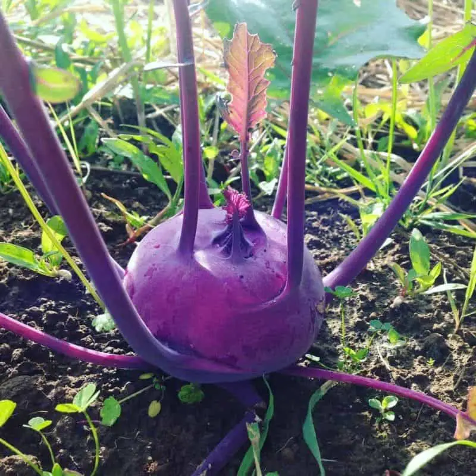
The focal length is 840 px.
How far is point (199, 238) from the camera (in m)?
0.387
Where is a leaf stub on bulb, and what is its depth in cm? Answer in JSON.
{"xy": [234, 226], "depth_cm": 37.8}
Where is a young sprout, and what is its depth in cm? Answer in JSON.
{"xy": [420, 271], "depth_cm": 44.7}
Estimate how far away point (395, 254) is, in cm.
51.9
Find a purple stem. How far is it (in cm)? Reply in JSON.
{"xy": [247, 185], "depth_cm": 39.9}
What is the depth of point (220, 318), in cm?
36.8
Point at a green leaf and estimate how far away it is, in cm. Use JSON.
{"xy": [139, 162], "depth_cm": 50.0}
